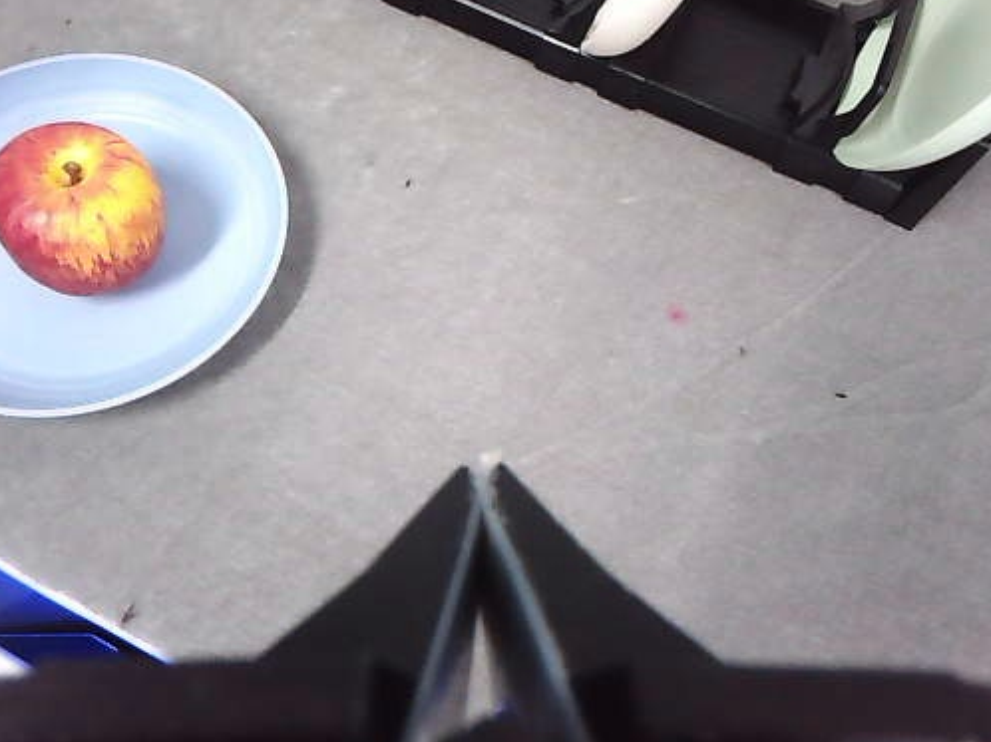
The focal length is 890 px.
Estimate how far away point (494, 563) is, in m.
0.108
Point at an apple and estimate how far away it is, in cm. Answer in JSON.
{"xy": [74, 193], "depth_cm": 37.9}
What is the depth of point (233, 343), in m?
0.438
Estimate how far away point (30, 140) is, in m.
0.385
